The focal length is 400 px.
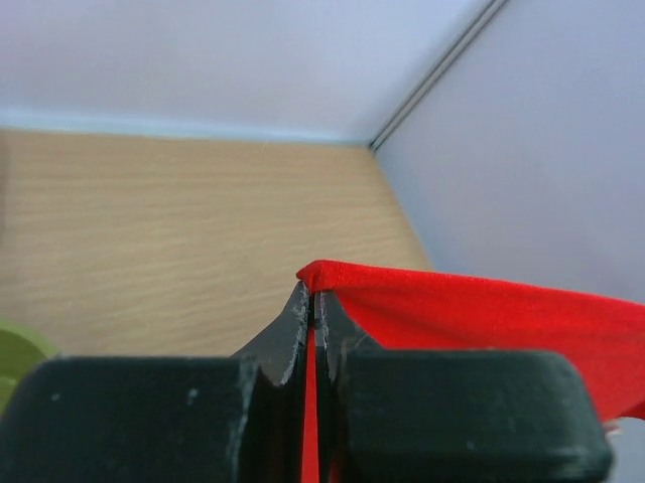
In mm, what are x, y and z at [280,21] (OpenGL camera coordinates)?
(-76, 393, -694)

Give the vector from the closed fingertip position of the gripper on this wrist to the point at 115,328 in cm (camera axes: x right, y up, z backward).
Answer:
(-29.3, -10.3, -41.0)

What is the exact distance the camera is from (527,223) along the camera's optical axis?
0.853 meters

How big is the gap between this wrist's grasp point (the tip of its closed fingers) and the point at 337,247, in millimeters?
707

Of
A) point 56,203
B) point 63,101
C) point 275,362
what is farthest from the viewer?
point 63,101

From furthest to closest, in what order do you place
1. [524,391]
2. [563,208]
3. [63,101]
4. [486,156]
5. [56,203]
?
[486,156], [563,208], [63,101], [56,203], [524,391]

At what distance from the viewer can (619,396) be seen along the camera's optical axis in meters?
0.211

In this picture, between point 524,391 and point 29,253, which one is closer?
point 524,391

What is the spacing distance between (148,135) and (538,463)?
84.2 cm

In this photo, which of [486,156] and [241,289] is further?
[486,156]

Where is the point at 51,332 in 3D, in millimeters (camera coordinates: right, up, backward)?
(-360, -118, -519)

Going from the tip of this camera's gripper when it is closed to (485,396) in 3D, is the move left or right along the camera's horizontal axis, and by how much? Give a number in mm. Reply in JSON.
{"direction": "right", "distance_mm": 17}

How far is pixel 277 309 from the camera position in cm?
70.5

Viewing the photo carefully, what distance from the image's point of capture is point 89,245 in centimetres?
60.0

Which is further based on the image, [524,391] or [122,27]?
[122,27]

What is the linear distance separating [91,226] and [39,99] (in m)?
0.235

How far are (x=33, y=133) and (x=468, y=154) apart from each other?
0.877 metres

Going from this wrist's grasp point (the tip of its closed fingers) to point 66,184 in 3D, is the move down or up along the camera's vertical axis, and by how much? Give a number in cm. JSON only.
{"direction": "up", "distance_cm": 11.3}

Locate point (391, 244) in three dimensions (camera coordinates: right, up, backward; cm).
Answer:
(16.3, -0.1, -94.8)

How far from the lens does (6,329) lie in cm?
35.7

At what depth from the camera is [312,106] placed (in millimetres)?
923

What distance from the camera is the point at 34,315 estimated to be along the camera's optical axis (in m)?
0.519

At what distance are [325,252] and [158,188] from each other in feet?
1.127

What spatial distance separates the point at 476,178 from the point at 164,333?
748mm

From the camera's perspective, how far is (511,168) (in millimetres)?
865

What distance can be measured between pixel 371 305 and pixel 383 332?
0.016 m

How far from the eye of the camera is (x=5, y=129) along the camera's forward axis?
2.056 feet
